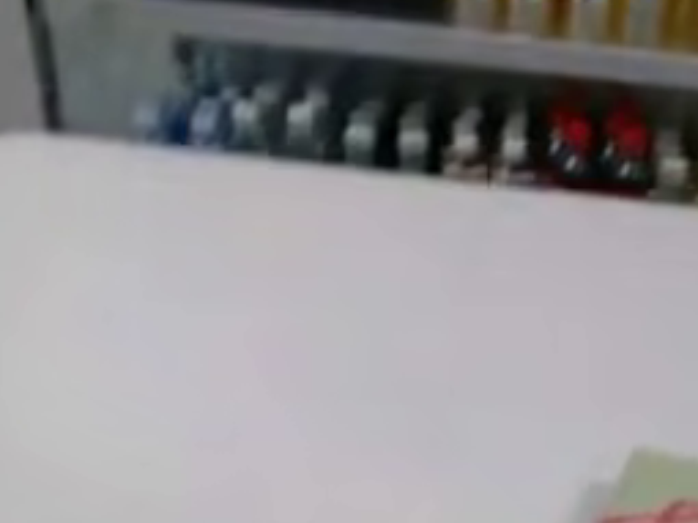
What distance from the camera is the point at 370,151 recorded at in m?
1.312

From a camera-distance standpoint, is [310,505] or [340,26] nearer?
[310,505]

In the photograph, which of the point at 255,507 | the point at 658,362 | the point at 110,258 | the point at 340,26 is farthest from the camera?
the point at 340,26

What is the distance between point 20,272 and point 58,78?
0.926 meters

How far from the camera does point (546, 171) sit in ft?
4.171

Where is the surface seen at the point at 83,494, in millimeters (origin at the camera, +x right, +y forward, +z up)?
(-81, 298, -73)

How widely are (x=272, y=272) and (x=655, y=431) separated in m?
0.184

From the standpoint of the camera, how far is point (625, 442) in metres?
0.309

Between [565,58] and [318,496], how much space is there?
39.33 inches

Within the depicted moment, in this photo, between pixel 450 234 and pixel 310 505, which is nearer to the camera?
pixel 310 505

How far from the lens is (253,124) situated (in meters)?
1.314

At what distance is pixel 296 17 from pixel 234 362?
0.936m

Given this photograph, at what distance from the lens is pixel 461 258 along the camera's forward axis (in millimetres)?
425

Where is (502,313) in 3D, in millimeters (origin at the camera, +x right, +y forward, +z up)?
(66, 383, -22)

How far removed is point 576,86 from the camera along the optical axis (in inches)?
55.10

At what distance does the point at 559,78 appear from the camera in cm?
141.4

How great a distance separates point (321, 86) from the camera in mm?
1476

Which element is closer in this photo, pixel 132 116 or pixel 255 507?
pixel 255 507

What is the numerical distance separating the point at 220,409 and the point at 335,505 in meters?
0.065

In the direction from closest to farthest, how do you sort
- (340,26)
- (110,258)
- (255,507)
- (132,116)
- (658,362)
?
(255,507), (658,362), (110,258), (340,26), (132,116)

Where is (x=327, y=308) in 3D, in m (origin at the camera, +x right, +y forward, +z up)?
(-0.008, 0.390, -0.020)

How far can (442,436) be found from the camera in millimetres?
315

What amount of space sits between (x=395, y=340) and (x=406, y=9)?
3.082 ft
